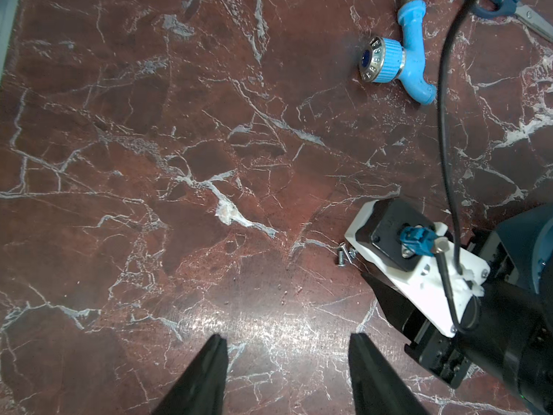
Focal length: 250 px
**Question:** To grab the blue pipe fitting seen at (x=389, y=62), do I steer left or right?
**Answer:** Right.

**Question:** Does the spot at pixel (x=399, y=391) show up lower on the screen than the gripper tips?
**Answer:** Yep.

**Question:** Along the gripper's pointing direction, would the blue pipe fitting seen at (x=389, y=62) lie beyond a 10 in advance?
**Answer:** Nope.

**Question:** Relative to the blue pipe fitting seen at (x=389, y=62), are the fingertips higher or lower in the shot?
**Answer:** Lower.

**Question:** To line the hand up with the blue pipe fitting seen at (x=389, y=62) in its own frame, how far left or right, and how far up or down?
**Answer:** Right: 3.9 in; up: 3.8 in.

